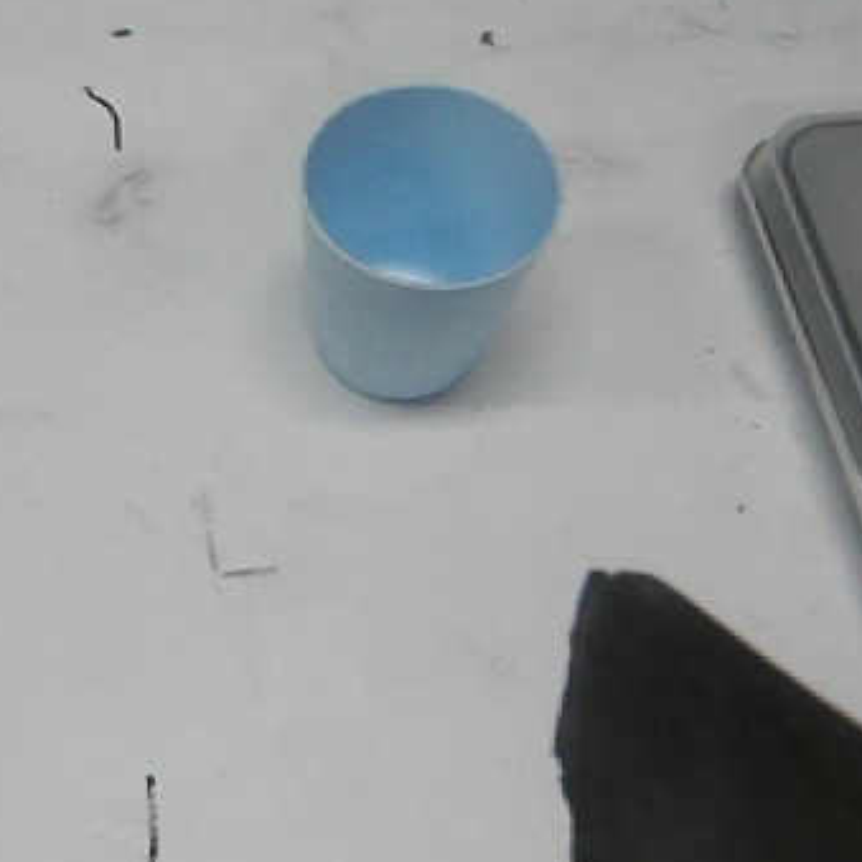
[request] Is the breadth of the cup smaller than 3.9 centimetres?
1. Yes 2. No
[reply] 2
